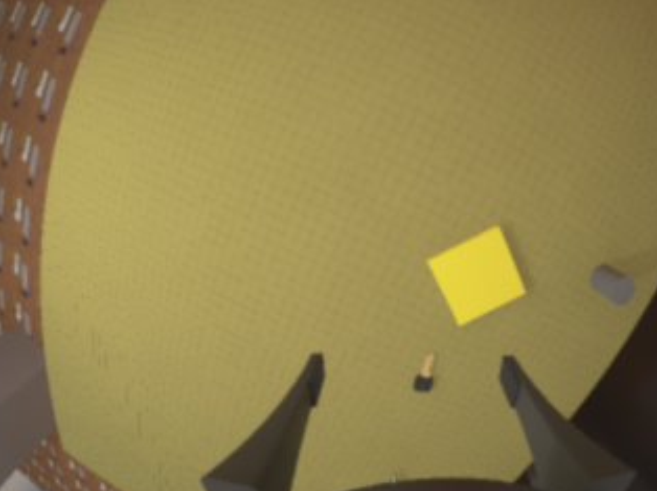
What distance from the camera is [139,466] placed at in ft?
1.511

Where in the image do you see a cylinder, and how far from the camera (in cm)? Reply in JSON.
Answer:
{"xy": [612, 285], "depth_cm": 24.2}

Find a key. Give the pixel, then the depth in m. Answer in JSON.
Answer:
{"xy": [423, 377], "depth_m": 0.329}

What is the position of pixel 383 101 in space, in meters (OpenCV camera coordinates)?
(0.043, -0.123, 0.280)

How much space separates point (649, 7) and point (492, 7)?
0.640ft

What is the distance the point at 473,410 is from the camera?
0.335 metres

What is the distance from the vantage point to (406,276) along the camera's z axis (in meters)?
0.312

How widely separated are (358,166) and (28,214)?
7.047 feet

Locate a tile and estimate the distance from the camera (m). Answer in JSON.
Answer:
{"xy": [478, 274], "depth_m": 0.294}

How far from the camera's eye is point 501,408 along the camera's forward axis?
12.96 inches

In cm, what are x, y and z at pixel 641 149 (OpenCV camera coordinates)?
(30.1, -10.4, 24.1)

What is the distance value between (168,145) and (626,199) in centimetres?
45.6

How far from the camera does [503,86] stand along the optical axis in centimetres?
25.8

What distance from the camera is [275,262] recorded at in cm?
32.9

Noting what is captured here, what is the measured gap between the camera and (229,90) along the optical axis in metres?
0.299

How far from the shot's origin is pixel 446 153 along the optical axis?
0.922 feet
